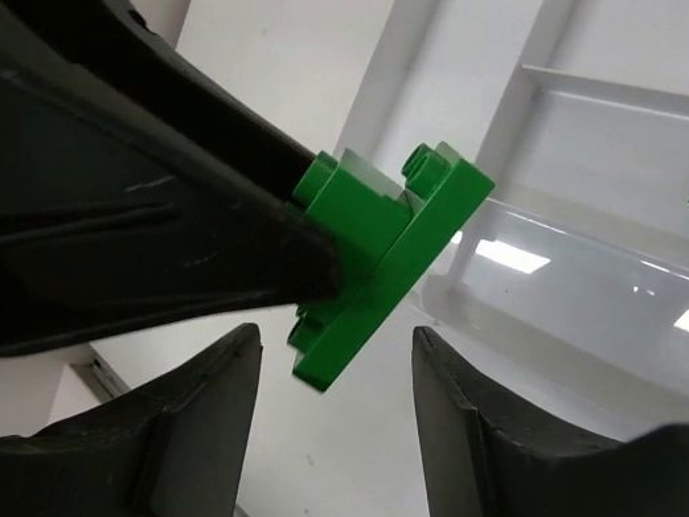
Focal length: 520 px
quick check: the point at (114, 229) or the point at (352, 127) closer to cam?
Answer: the point at (114, 229)
Camera-to-point at (328, 82) range in centimetres?
Answer: 45.5 centimetres
Looking at this photo, what's the depth of the point at (419, 241) in centimetres?
Answer: 11.1 centimetres
If I'm looking through this camera, how far away is the point at (303, 200) in centimetres?
Answer: 11.5 centimetres
For this image, determine the depth of the point at (307, 389). In centimetres, please.
Answer: 42.3 centimetres
the depth at the point at (61, 318) in centimetres?
Answer: 10.8 centimetres
The point at (61, 318) and the point at (419, 241): distance in centimetres?
Answer: 7.7 centimetres
Length of the straight line joining the point at (352, 127) and the point at (114, 229) in centimetres?
Answer: 29.8 centimetres
